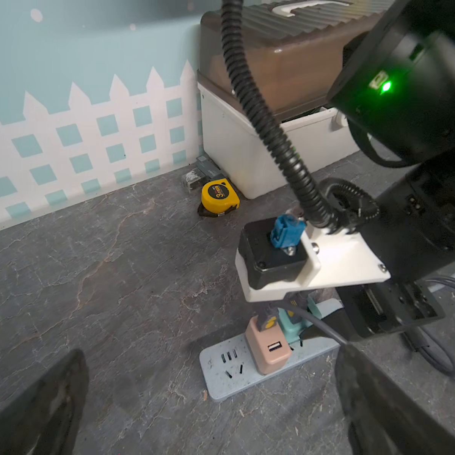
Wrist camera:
the green light at x=386, y=86 left or right of hand: right
